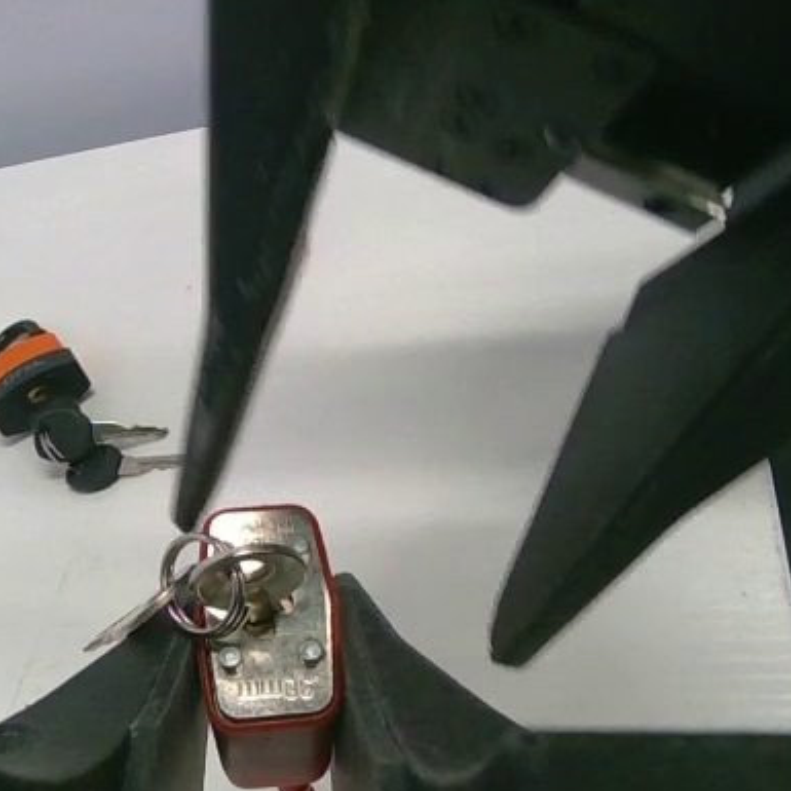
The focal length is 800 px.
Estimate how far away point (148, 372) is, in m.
0.36
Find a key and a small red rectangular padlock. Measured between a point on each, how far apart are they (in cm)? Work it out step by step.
Key: pixel (95, 473), depth ≈ 32.3 cm
Small red rectangular padlock: pixel (274, 679), depth ≈ 10.2 cm
Difference across the image ≈ 8.2 cm
Depth difference = 32.3 - 10.2 = 22.1 cm
Distance = √(difference across the image² + depth difference²) = √(8.2² + 22.1²) = 23.6 cm
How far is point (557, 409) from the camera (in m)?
0.28
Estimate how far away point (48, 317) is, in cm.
42.0
